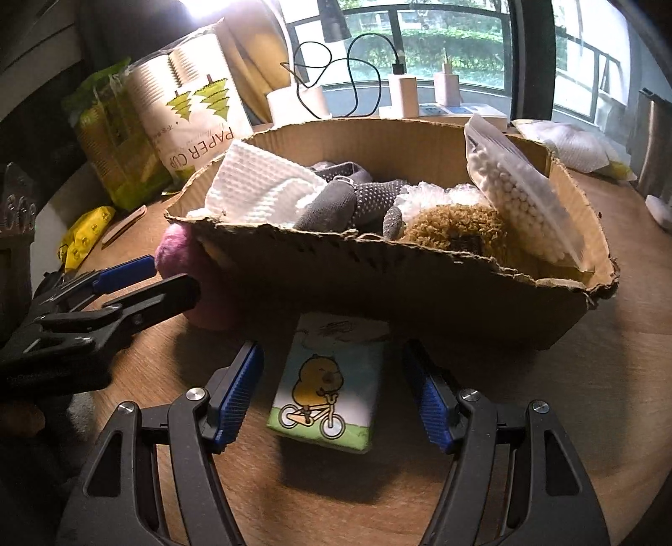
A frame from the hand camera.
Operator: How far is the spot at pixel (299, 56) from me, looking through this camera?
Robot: 31.0 cm
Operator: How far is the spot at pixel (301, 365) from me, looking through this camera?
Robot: 11.2 cm
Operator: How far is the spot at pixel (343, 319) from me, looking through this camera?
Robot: 12.3 cm
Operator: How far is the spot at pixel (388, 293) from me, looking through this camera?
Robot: 11.3 cm
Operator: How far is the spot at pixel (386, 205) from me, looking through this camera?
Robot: 16.8 cm
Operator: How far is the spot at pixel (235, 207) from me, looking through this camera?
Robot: 15.1 cm
